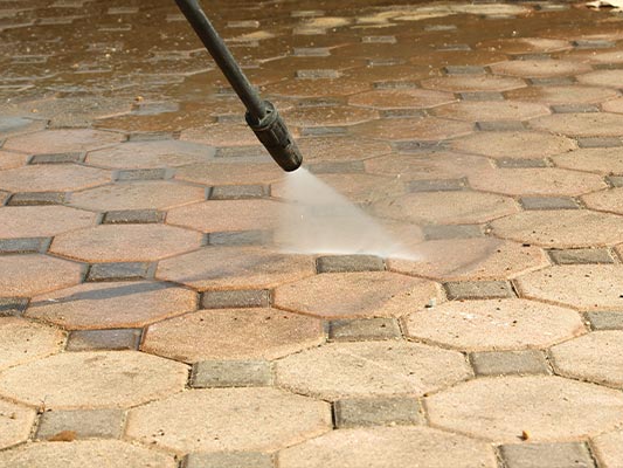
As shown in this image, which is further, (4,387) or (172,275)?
(172,275)

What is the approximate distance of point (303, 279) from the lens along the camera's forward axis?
299cm

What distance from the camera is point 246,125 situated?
14.1 ft

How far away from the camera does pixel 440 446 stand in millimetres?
2198

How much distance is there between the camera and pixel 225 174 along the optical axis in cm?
381

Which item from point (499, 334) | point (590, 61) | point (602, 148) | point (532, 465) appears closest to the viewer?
point (532, 465)

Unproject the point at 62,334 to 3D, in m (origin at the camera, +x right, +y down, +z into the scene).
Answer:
(-0.50, 0.20, 2.74)

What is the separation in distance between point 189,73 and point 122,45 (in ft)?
2.29

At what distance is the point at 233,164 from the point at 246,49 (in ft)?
5.48

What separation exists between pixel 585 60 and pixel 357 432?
3.14m

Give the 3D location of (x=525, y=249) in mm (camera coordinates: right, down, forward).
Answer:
(493, 36, 3098)

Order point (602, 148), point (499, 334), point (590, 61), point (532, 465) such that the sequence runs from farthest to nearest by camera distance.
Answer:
point (590, 61) → point (602, 148) → point (499, 334) → point (532, 465)

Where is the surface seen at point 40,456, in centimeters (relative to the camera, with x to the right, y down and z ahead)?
(-44, 36, 222)

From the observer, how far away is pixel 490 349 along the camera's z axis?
8.43 feet

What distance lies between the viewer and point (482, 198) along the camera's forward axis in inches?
138

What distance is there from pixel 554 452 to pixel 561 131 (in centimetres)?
209

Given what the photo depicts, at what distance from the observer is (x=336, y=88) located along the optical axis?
4.76 meters

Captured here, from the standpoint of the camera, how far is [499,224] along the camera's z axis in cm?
329

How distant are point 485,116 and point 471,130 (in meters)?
0.18

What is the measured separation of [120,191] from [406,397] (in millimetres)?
1533

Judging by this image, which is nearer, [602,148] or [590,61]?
[602,148]

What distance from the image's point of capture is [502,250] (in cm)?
310

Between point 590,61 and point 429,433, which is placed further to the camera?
point 590,61
